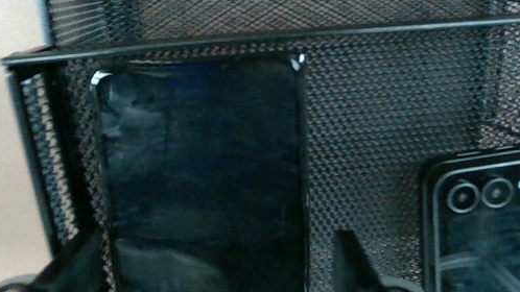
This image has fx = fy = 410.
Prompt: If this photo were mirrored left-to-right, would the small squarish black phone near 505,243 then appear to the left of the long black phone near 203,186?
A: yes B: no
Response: A

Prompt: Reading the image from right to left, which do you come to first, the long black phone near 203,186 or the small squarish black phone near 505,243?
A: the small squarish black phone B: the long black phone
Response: A

